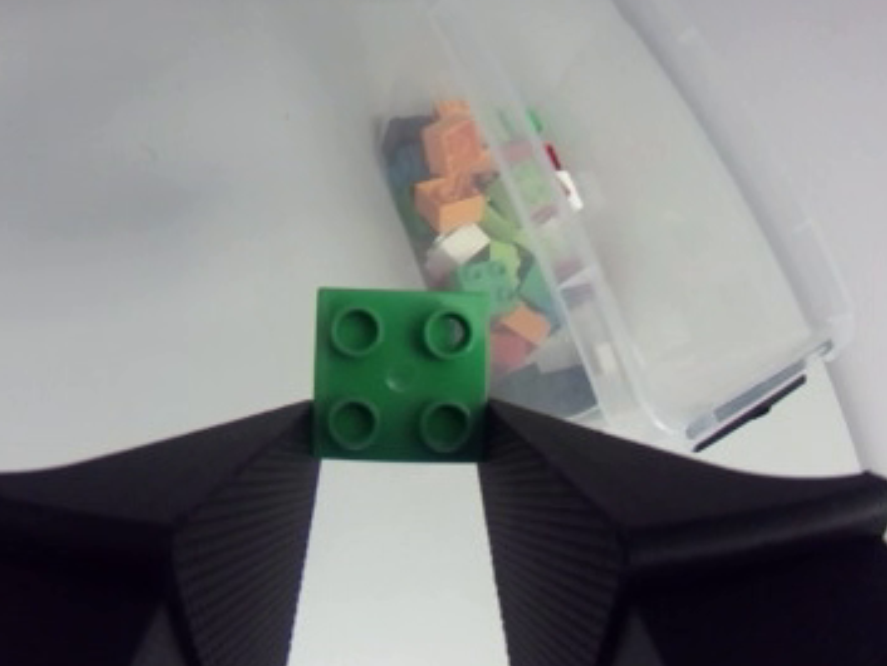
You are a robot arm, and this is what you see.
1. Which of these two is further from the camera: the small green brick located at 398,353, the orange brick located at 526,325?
The orange brick
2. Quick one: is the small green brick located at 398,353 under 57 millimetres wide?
Yes
